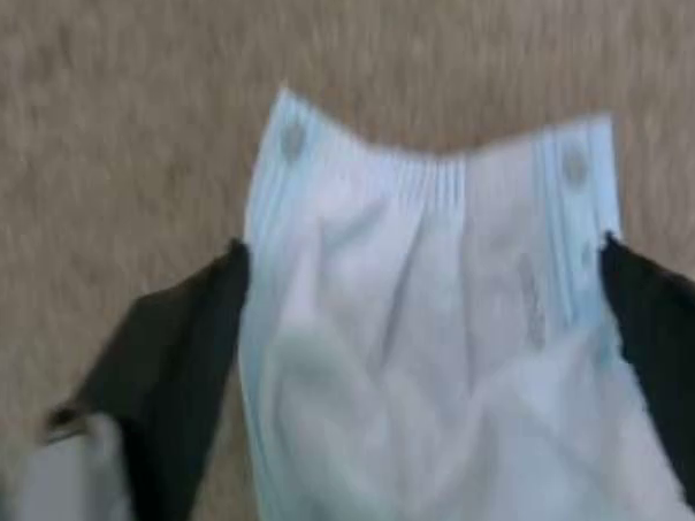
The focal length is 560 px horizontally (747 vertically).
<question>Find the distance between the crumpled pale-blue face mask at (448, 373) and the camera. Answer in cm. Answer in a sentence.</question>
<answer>Along the camera's viewing axis, the crumpled pale-blue face mask at (448, 373) is 12.7 cm out.</answer>
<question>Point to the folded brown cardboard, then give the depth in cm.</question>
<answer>No folded brown cardboard in view, so I can't say.</answer>
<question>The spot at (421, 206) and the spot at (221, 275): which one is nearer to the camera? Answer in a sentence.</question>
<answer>Of the spot at (421, 206) and the spot at (221, 275), the lower depth value goes to the spot at (221, 275).</answer>
